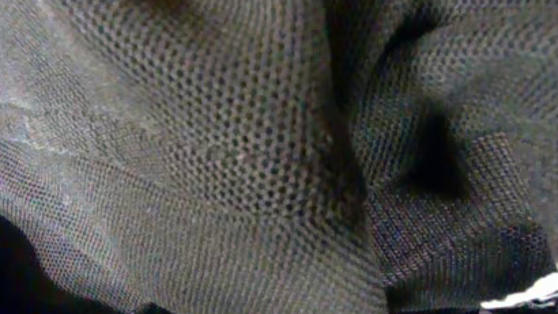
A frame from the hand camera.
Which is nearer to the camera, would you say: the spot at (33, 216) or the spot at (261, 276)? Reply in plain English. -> In this photo, of the spot at (33, 216) and the spot at (261, 276), the one closer to the camera is the spot at (261, 276).
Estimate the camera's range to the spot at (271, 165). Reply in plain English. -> The distance between the camera and the spot at (271, 165) comes out to 61 millimeters.
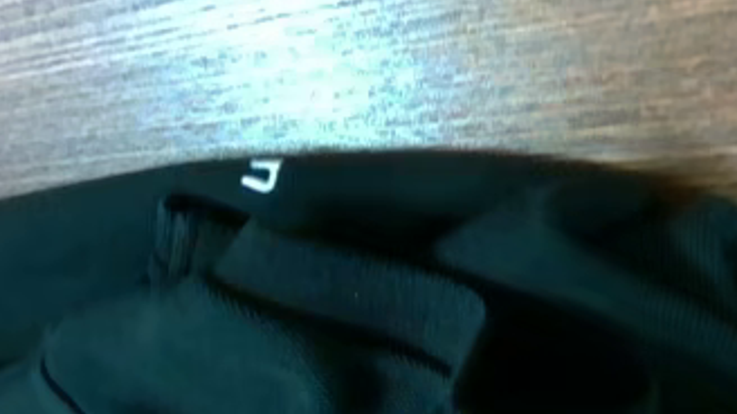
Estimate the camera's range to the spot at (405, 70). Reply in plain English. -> The distance between the camera and the spot at (405, 70) comes out to 146 millimeters.
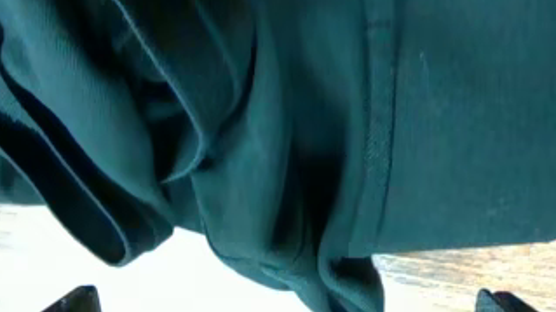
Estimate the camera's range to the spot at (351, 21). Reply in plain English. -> The distance between the camera and the spot at (351, 21) comes out to 148 millimeters.
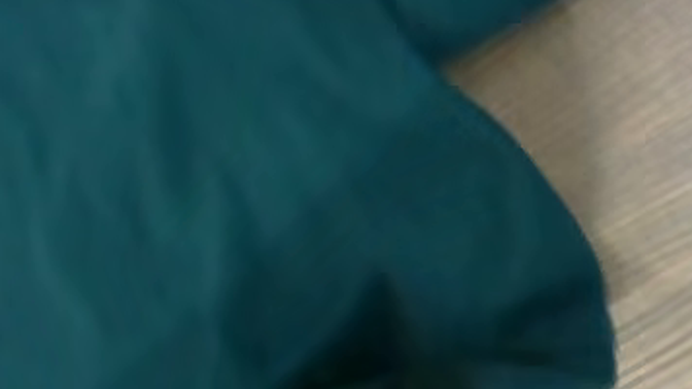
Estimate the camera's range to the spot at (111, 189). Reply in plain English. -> The distance between the camera and the spot at (111, 189) comes out to 290 millimeters.
